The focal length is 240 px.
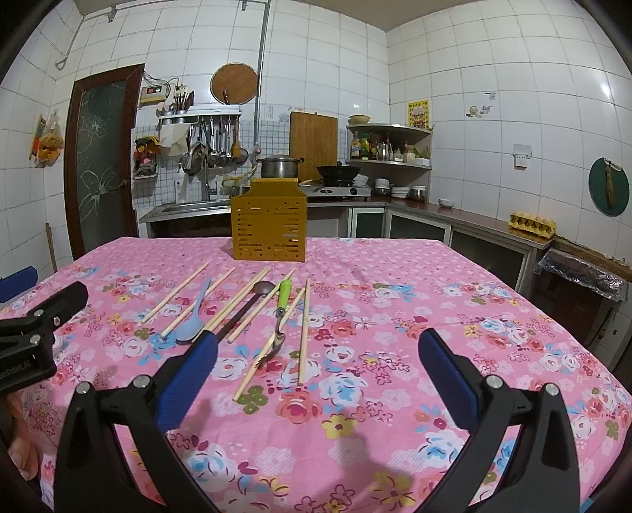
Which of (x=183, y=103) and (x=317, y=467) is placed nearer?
(x=317, y=467)

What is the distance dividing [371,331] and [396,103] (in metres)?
2.447

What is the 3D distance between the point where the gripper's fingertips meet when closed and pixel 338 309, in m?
0.191

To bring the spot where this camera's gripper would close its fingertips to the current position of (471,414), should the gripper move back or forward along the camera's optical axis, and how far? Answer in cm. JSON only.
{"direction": "back", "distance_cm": 7.5}

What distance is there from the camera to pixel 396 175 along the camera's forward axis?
2.122 meters

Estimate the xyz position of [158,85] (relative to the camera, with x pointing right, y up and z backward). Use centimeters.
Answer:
(-110.4, 121.8, -109.1)

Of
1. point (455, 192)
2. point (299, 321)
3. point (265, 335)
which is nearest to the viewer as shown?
point (265, 335)

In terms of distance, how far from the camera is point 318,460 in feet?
0.400

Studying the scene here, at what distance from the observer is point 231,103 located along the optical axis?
4.640 feet

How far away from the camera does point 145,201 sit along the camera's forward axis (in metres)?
1.373

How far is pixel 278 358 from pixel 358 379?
8.0 centimetres

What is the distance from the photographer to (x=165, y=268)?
42.0 centimetres

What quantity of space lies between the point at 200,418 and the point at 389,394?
157 millimetres

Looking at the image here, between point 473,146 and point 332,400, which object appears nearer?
point 332,400

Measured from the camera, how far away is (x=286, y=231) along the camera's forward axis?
0.473 meters

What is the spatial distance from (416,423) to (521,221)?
1.408 metres

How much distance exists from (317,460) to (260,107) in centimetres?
194.8

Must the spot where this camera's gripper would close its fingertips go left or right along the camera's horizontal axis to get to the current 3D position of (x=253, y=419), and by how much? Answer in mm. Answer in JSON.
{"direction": "left", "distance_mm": 49}

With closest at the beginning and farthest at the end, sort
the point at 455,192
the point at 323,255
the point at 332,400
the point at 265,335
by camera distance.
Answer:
the point at 332,400
the point at 265,335
the point at 323,255
the point at 455,192

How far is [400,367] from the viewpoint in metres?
0.211

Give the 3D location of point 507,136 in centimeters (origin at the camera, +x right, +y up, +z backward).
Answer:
(131.9, 84.8, -112.8)

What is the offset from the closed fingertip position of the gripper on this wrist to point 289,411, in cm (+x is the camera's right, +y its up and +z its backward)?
(-2.2, -8.3, -3.4)

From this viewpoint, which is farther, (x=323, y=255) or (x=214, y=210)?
(x=214, y=210)

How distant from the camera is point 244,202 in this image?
0.454 m

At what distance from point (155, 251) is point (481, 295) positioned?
2.331ft

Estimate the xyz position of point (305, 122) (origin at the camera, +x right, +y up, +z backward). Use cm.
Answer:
(-9.3, 108.8, -171.8)

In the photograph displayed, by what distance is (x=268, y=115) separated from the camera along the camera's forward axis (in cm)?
158.7
